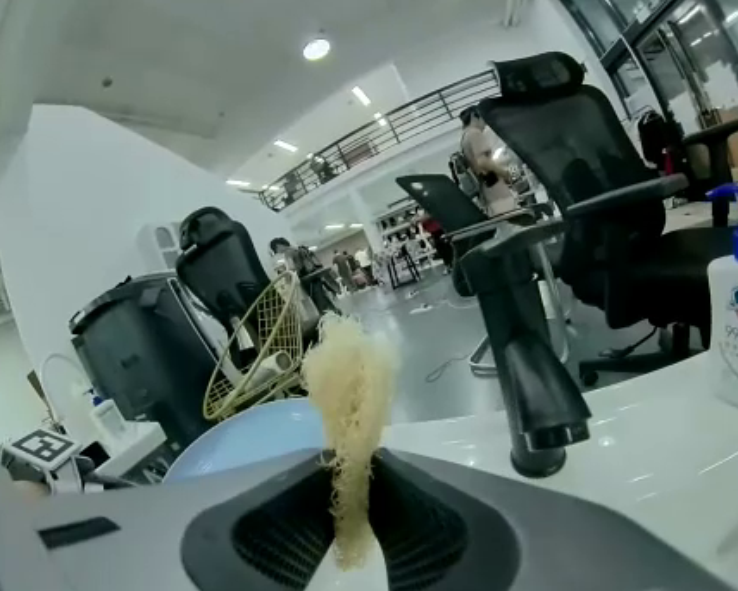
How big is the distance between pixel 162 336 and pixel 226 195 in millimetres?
3014

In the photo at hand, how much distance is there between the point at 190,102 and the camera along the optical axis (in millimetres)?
4034

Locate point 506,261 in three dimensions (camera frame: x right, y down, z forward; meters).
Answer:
(0.079, -0.021, 0.141)

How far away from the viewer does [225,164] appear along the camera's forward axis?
5645mm

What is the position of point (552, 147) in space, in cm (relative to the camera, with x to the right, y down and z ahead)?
(50.9, -42.3, 59.9)

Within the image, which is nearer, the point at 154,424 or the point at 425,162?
the point at 154,424

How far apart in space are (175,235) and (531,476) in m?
3.060

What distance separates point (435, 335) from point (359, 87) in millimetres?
5526

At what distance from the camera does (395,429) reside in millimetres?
263

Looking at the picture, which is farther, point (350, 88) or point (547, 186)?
point (350, 88)

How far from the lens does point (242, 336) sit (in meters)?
1.061

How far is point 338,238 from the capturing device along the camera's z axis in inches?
232.39

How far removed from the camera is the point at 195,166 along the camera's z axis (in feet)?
9.567

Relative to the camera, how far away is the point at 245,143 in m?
5.357

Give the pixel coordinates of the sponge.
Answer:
(343,391)

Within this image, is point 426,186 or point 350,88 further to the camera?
point 350,88

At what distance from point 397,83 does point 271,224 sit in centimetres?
386.9

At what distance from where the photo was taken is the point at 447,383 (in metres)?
1.154
